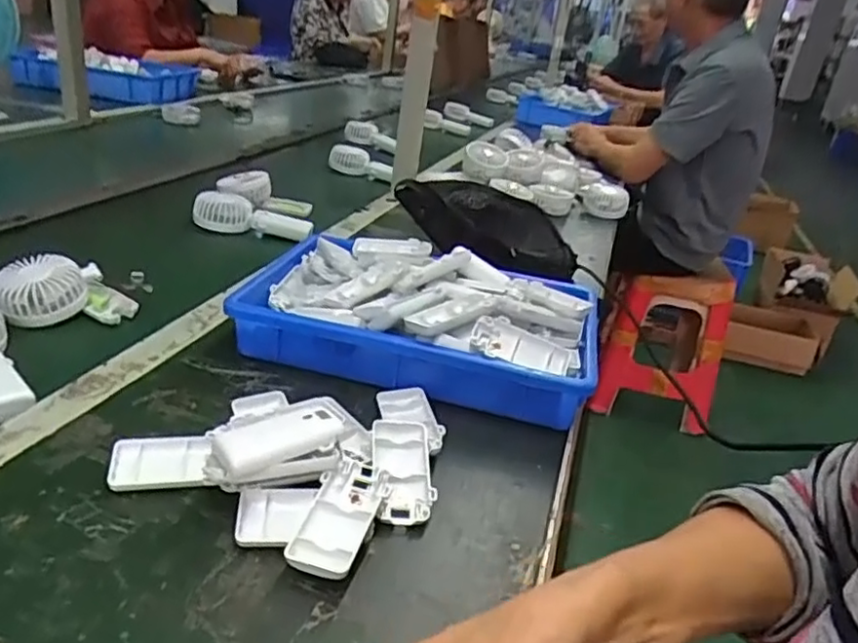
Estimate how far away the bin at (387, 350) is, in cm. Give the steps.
Endpoints: (226, 298), (597, 385)
Real span: about 41.8 cm
Span in pixels = sqrt((597 - 226)^2 + (385 - 298)^2) = 381 px
Focal length: about 650 px
Depth = focal length * real span / span in pixels = 650 * 41.8 / 381 = 71.3 cm
